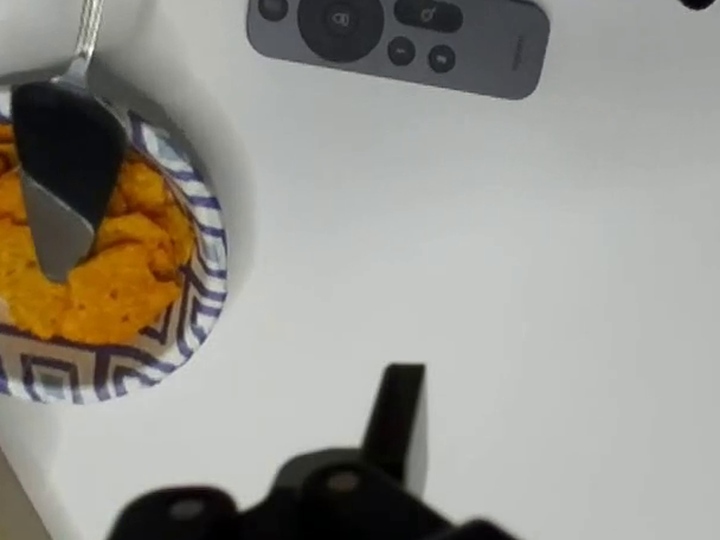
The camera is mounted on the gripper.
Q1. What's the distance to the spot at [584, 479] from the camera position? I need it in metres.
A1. 0.527m

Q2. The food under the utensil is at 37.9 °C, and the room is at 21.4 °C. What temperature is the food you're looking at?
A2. 37.9 °C

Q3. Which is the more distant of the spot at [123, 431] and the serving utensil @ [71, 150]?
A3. the spot at [123, 431]

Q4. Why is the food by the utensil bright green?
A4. It isn't green; it's orange.

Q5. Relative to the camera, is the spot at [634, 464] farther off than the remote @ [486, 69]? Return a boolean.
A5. true

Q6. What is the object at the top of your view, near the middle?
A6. It is a remote control.

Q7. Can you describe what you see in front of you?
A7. I see a patterned bowl or plate of orange food with a utensil resting on it, next to a dark grey remote on a white surface, with part of my gripper at the bottom.

